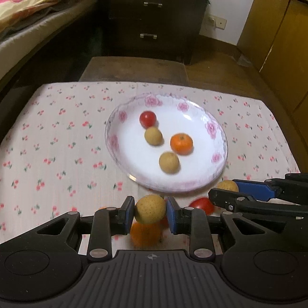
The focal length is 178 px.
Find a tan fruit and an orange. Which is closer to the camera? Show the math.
Tan fruit: at (150, 209), depth ≈ 14.2 cm
Orange: at (181, 143), depth ≈ 25.8 cm
Comparison: 14.2 < 25.8
Closer to the camera: tan fruit
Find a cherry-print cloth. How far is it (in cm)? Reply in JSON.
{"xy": [57, 146], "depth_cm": 25.6}
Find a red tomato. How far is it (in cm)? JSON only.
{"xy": [147, 118], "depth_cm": 27.5}
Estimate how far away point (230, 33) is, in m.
1.056
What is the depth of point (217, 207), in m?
0.236
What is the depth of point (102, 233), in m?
0.077
